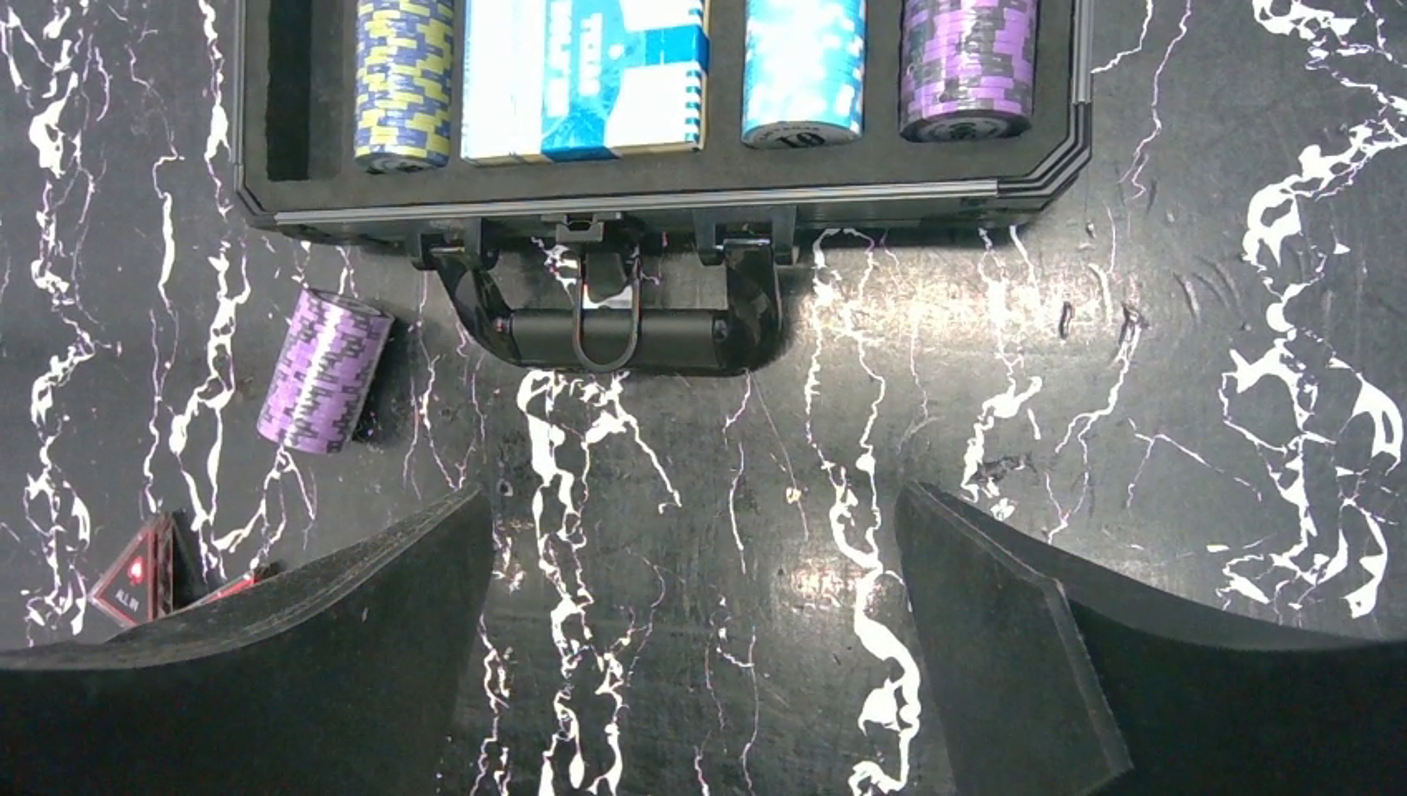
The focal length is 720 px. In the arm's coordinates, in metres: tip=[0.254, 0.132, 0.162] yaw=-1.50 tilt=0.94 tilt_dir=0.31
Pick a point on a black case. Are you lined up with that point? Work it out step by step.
Black case: pixel (730, 194)
Where the gripper would land, going straight down: (808, 460)
Gap right in the image ≈ -0.017 m
Gap up in the image ≈ 0.092 m
Image right, in the arm's axes = (cos(yaw), sin(yaw)) = (cos(-1.50), sin(-1.50)) = (0.071, -0.997)
Image up, in the arm's axes = (-sin(yaw), cos(yaw)) = (0.997, 0.071)
Move = gap right × image right + gap up × image up = -0.017 × (0.071, -0.997) + 0.092 × (0.997, 0.071) = (0.091, 0.023) m
Goal = tip + move = (0.254, 0.132) + (0.091, 0.023) = (0.345, 0.155) m
Distance to move = √(0.091² + 0.023²) = 0.094 m
Lined up (within 0.02 m)? 0.094 ≥ 0.02, so no
